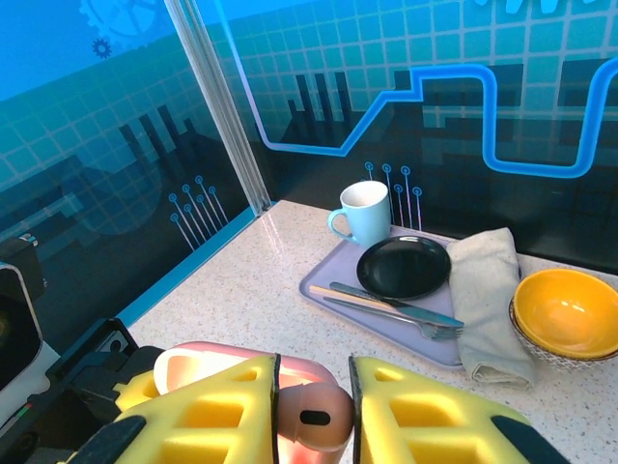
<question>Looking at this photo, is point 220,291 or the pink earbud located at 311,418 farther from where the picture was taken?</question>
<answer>point 220,291</answer>
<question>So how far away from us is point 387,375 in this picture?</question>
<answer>3.1 in</answer>
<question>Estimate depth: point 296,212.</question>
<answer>34.4 in</answer>
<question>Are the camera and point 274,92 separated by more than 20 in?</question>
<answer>yes</answer>
